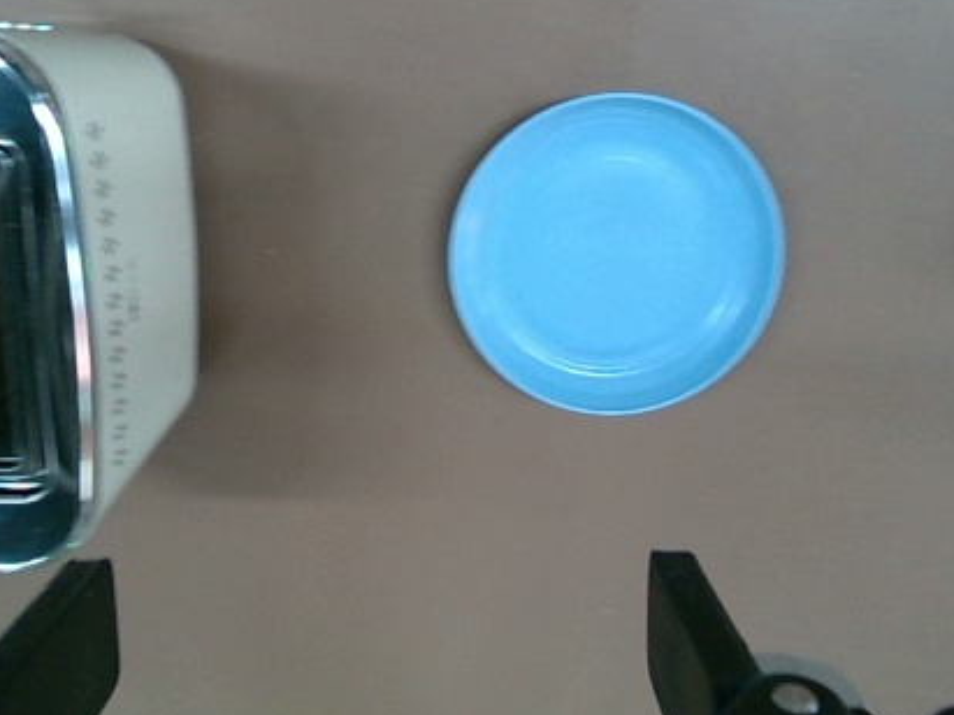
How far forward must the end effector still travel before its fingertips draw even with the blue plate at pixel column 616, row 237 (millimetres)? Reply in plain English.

Measured along the approach axis, the fingertips are short of the blue plate at pixel column 616, row 237 by 393 millimetres.

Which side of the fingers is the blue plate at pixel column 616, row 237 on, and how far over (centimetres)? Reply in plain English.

Relative to the jaws, the side-to-side position of the blue plate at pixel column 616, row 237 is 11.4 centimetres to the right.

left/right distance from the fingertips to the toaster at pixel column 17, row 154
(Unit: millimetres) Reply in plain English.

In the left-right direction, the toaster at pixel column 17, row 154 is displaced from the claw by 167 millimetres to the left.

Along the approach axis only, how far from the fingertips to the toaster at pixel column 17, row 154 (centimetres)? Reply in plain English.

In the gripper's forward direction, the gap from the tips to the toaster at pixel column 17, row 154 measures 21.3 centimetres.

